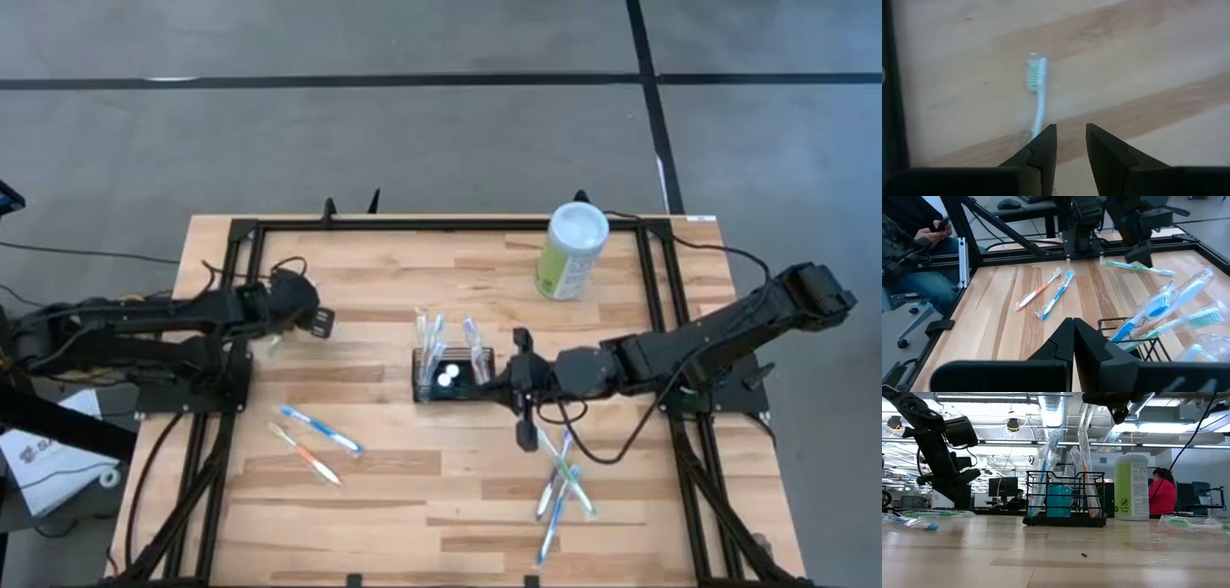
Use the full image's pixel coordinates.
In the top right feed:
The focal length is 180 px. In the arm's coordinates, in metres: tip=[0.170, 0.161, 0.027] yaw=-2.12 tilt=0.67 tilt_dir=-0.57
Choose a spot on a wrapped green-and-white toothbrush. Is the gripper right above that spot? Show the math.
Wrapped green-and-white toothbrush: pixel (1038, 89)
Going straight down, the gripper lands at: (1068, 138)
Error right in the picture ≈ -0.026 m
Error up in the picture ≈ 0.043 m
Picture right, in the arm's axes = (cos(yaw), sin(yaw)) = (cos(-2.12), sin(-2.12)) = (-0.522, -0.853)
Picture up, in the arm's axes = (-sin(yaw), cos(yaw)) = (0.853, -0.522)
Move = error right * picture right + error up * picture up = -0.026 * (-0.522, -0.853) + 0.043 * (0.853, -0.522) = (0.050, 0.000) m
Target = tip + move = (0.170, 0.161) + (0.050, 0.000) = (0.220, 0.161) m
Distance to move = sqrt(0.050^2 + 0.000^2) = 0.050 m
Lined up (within 0.02 m)? 0.050 >= 0.02, so no
